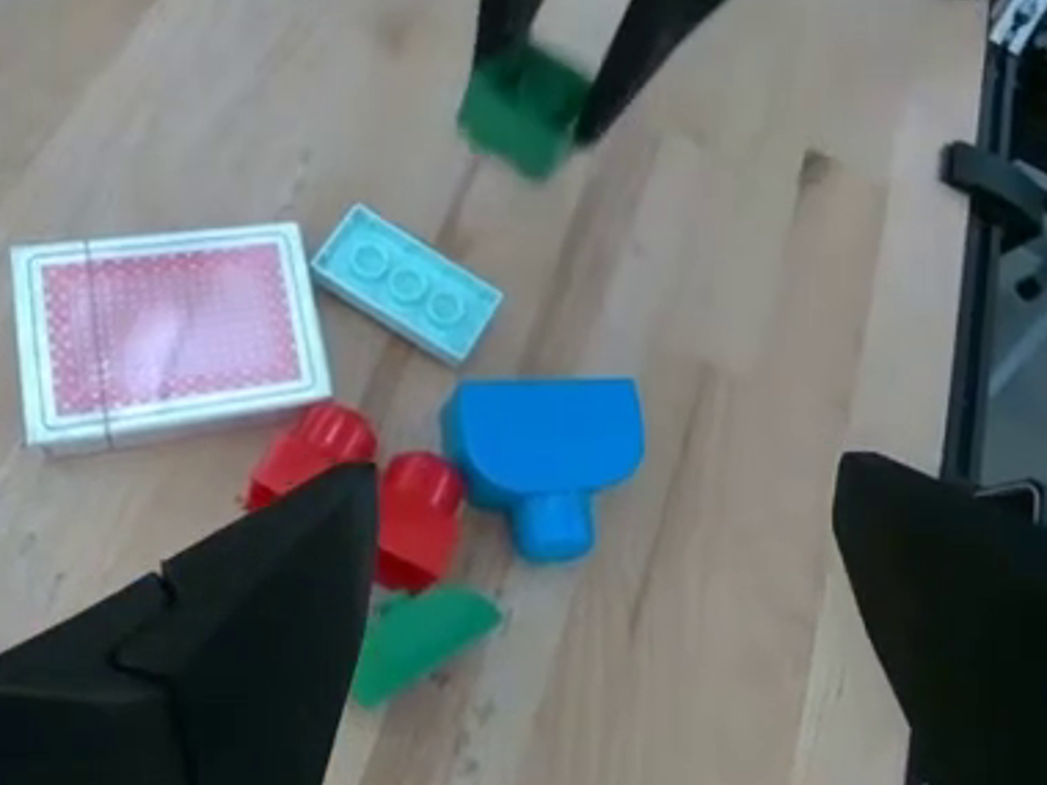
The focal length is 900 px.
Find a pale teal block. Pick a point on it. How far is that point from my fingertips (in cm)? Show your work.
Where the fingertips would meet: pixel (602, 484), depth ≈ 11.0 cm
Pale teal block: pixel (406, 282), depth ≈ 32.4 cm
Forward = object depth - fingertip depth = 32.4 - 11.0 = 21.4 cm
Right of the fingertips ≈ -5.1 cm
Down from the fingertips ≈ -3.6 cm
Straight-line distance = √(forward² + right² + down²) = √(21.4² + (-5.1)² + (-3.6)²) = 22.3 cm
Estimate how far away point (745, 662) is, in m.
0.314
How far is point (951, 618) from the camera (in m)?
0.082
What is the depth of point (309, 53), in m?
0.363
